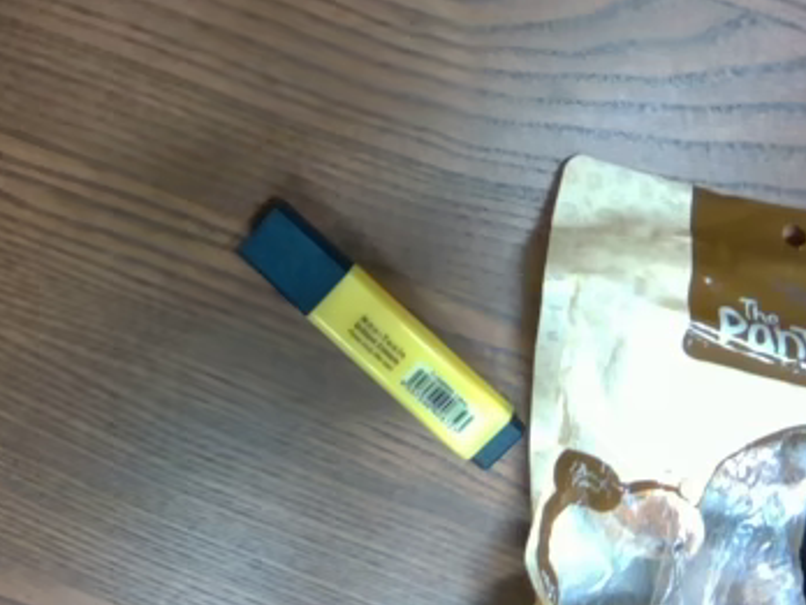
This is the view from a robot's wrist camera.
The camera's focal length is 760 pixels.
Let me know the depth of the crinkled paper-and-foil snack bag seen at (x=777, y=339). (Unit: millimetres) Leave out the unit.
224
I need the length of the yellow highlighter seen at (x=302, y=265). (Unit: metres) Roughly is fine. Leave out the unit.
0.11
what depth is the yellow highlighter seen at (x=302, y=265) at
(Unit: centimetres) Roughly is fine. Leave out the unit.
25
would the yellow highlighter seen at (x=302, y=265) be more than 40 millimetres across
No.
